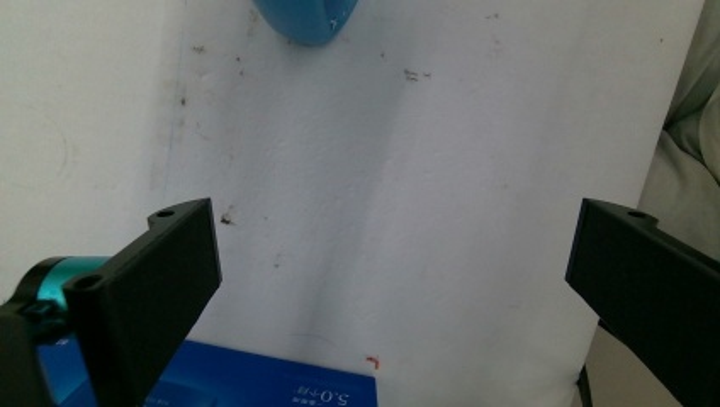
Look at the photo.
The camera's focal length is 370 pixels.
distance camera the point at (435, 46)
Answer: 0.219 metres
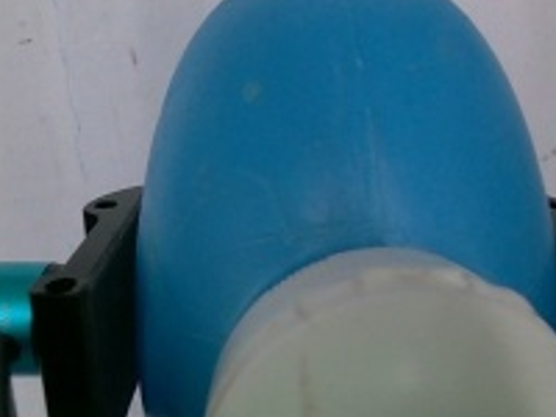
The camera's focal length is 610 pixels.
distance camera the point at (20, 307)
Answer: 0.083 metres
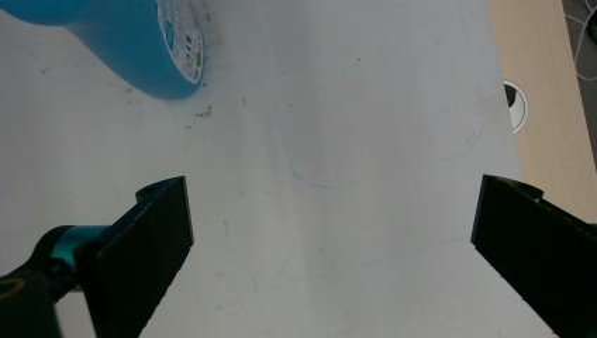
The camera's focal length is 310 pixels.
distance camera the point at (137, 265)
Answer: 0.070 metres
